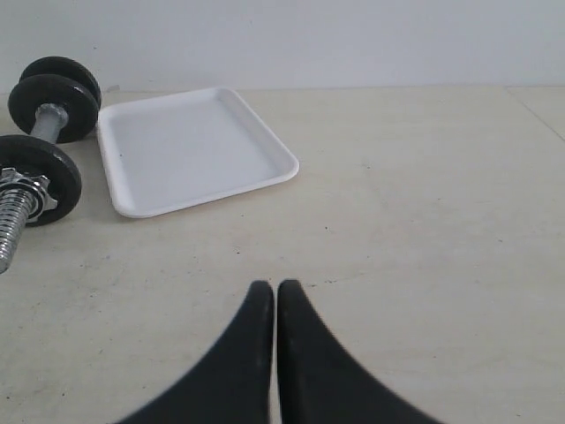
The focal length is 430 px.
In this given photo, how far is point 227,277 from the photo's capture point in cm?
35.5

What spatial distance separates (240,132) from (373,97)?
0.216m

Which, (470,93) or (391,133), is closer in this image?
(391,133)

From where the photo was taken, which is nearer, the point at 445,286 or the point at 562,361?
the point at 562,361

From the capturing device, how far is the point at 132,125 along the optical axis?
569 mm

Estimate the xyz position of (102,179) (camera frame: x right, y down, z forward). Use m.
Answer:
(-0.192, -0.015, 0.472)

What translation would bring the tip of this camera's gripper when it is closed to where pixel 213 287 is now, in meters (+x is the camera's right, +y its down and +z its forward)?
(-0.054, 0.043, 0.227)

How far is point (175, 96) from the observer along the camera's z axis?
62.1cm

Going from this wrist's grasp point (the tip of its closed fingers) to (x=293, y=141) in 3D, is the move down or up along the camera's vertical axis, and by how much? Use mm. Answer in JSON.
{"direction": "up", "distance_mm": 96}

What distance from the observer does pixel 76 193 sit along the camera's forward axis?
400 millimetres

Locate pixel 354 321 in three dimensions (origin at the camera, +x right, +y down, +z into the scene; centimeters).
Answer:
(5.4, 9.3, 32.0)

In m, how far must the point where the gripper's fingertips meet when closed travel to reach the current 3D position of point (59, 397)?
0.230

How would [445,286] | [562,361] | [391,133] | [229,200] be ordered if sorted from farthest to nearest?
[391,133]
[229,200]
[445,286]
[562,361]

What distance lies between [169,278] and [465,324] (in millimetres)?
229

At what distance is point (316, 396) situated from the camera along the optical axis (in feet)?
0.218

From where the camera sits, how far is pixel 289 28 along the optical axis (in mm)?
607

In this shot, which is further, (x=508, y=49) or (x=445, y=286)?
(x=508, y=49)

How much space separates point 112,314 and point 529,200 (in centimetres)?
39.7

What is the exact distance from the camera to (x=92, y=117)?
525mm

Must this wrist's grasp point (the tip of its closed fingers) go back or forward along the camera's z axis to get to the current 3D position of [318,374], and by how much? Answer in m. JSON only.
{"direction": "back", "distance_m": 0.047}

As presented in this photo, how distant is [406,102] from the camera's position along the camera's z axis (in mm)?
626

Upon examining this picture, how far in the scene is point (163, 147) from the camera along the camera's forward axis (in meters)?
0.524

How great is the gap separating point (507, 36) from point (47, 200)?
0.621 metres

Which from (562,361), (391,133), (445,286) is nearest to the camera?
(562,361)

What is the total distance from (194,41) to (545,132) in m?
0.476

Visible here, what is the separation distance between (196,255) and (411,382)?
0.643ft

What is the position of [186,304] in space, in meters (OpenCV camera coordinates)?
(-0.072, 0.085, 0.334)
